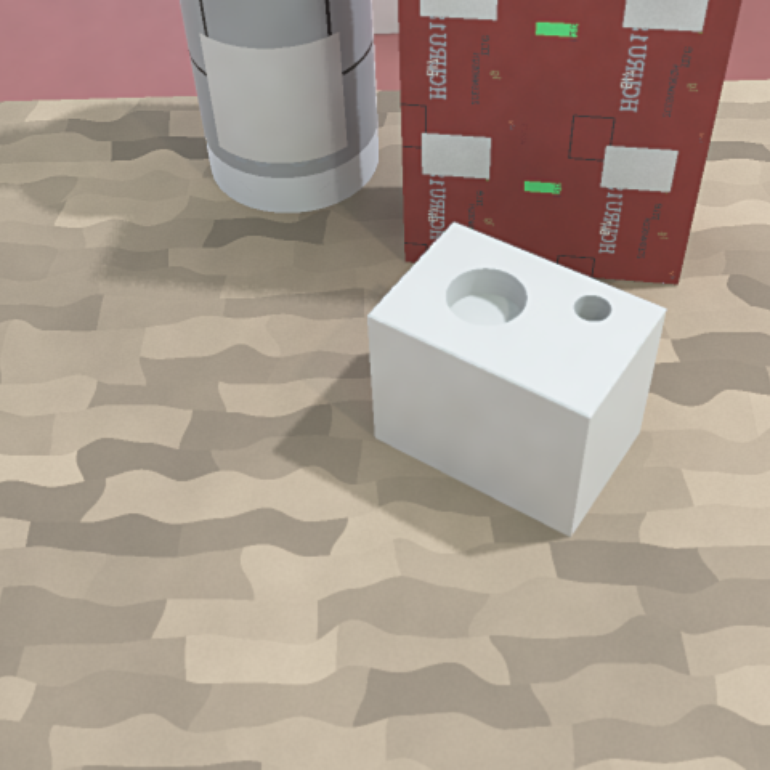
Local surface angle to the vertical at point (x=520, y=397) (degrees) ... 0°
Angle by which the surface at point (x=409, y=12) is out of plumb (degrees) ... 0°
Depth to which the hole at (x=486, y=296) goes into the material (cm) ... 1 cm
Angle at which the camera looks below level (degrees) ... 49°
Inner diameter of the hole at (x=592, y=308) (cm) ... 1 cm
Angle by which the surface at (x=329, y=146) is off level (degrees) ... 90°
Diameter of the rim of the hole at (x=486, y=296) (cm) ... 2 cm
